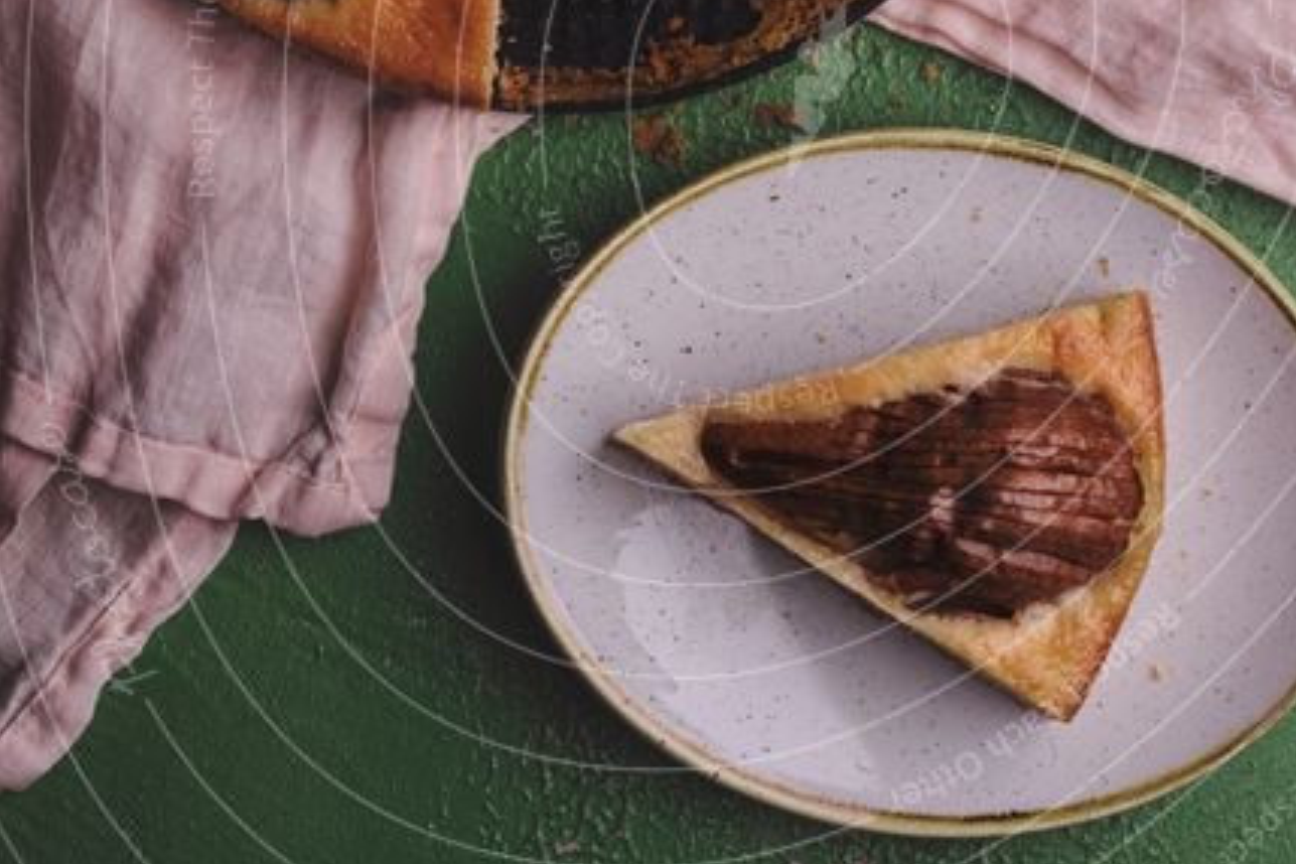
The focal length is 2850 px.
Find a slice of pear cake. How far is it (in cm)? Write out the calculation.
Pixel: (962, 487)
Edge pixels: (617, 439), (1161, 512)
Apparent span = √((1161 - 617)² + (512 - 439)²) = 549 px
Real span ≈ 12.3 cm
Distance from the camera = focal length × real span / apparent span = 2850 × 12.3 / 549 = 63.9 cm
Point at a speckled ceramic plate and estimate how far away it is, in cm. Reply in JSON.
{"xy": [889, 291], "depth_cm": 65.8}
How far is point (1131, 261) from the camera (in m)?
0.656
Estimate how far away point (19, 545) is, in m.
0.658
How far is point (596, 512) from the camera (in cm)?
65.2
